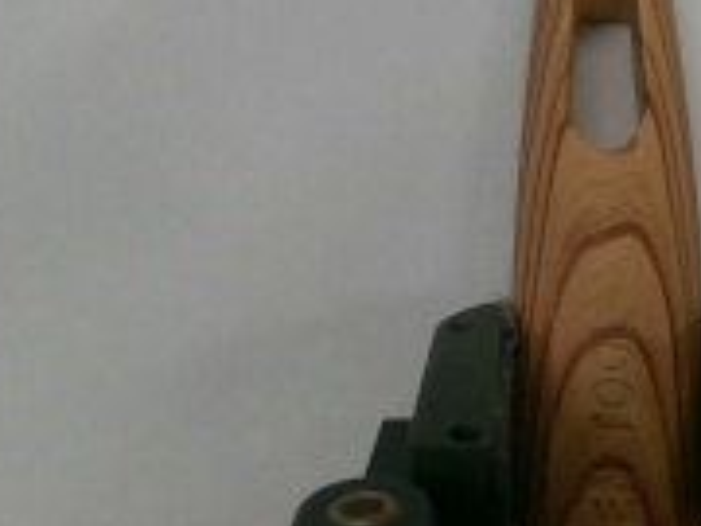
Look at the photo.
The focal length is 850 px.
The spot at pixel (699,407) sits 8cm from the camera.
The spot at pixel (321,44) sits 12cm from the camera.
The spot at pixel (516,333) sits 9cm from the camera.
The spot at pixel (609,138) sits 9cm from the camera.
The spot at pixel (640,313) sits 8cm from the camera.
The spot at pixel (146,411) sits 12cm from the camera.
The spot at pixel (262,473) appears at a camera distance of 11cm.
